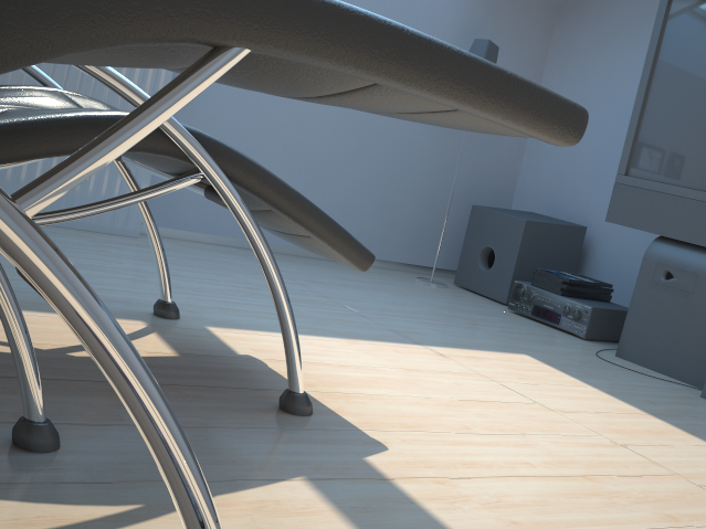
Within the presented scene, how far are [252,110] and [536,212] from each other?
1628 millimetres

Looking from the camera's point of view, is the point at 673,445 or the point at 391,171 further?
the point at 391,171

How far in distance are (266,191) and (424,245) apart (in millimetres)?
3016

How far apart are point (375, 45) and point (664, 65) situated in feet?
10.3

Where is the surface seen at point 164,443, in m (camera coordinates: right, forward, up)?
(-0.16, 0.85, -0.15)

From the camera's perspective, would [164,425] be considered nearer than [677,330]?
Yes

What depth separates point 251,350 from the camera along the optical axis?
2553 millimetres

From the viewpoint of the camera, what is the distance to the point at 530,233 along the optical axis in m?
4.47

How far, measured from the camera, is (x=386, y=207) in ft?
15.7

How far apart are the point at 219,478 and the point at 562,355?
2.14 metres

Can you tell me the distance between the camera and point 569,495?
1.94 m

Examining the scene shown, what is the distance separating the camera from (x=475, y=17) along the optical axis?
190 inches

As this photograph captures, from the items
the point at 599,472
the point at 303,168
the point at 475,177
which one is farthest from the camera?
the point at 475,177

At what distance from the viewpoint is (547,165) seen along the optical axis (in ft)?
16.5

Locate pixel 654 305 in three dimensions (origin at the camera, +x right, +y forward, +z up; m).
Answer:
(1.14, 3.65, -0.15)

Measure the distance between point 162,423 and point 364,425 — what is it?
1.30 meters

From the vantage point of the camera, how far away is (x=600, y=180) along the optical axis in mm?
4703

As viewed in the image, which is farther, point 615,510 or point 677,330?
point 677,330

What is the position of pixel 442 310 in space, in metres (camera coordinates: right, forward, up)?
(0.36, 3.93, -0.19)

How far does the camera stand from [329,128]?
4529 mm

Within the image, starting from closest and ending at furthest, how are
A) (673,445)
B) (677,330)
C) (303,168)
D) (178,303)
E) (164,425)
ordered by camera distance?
1. (164,425)
2. (673,445)
3. (178,303)
4. (677,330)
5. (303,168)

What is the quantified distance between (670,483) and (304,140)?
2.70 metres

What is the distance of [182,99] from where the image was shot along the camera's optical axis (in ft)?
2.81
